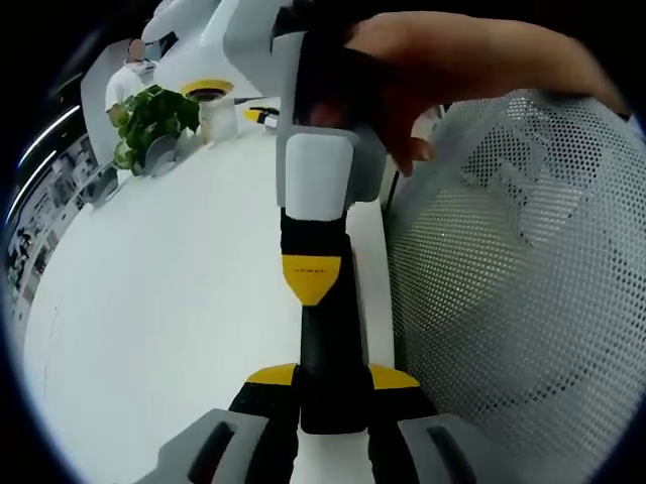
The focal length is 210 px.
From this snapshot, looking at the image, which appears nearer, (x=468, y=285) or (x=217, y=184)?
(x=468, y=285)

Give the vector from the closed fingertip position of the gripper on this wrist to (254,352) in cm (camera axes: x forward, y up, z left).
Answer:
(0.3, -1.4, 5.1)

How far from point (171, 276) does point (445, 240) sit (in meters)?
0.248

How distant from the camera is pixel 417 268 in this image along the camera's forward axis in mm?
163

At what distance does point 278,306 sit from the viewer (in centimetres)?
15.1

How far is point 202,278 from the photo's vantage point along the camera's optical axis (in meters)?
0.166

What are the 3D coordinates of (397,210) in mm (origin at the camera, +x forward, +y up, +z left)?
(201, 46, -63)

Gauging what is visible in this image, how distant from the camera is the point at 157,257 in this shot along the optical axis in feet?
0.600

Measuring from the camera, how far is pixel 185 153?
1.362 ft

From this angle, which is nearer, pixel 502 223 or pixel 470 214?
pixel 502 223

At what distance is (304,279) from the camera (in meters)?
0.094

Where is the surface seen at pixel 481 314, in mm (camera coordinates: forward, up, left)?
(101, -34, -88)

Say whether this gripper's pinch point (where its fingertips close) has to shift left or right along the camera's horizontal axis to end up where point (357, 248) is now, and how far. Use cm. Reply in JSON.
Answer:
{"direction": "right", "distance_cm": 2.4}

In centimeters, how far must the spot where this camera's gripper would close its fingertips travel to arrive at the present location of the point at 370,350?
2.9

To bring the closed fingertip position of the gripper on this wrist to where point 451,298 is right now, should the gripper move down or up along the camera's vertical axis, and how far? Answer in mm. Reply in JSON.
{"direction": "up", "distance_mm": 22}

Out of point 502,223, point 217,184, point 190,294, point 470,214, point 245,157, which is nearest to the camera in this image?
point 502,223

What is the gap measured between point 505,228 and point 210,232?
0.857ft

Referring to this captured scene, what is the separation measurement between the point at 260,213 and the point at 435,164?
0.599 ft

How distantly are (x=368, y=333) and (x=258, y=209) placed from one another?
0.578ft

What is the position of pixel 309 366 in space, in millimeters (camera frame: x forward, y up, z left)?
(98, -56, 12)

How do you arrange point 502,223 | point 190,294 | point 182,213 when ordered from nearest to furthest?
point 502,223, point 190,294, point 182,213

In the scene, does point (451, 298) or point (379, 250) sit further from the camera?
point (379, 250)

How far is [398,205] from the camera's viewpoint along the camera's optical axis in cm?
20.1

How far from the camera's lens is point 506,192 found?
0.313 ft

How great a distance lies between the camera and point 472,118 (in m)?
0.111

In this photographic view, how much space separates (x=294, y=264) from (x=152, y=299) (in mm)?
175

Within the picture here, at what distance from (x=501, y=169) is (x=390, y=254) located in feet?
0.419
